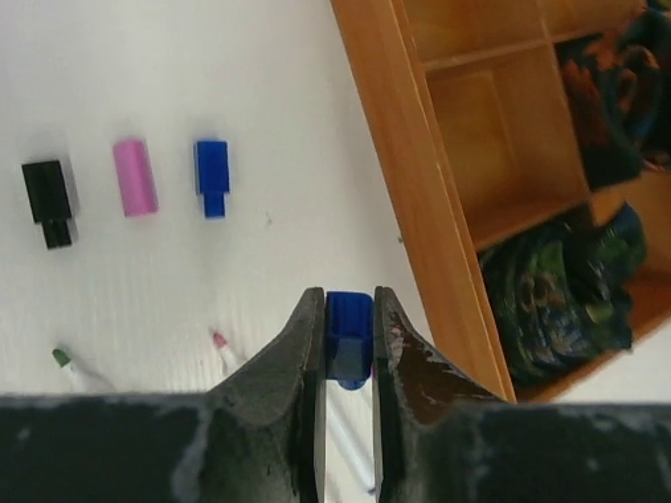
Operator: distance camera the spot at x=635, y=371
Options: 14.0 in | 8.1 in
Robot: 14.0 in
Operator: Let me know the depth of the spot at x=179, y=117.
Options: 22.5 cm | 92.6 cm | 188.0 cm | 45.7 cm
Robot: 22.5 cm
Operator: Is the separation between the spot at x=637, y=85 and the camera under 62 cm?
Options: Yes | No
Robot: Yes
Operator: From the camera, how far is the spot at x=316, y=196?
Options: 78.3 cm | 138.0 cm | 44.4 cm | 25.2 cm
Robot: 25.2 cm
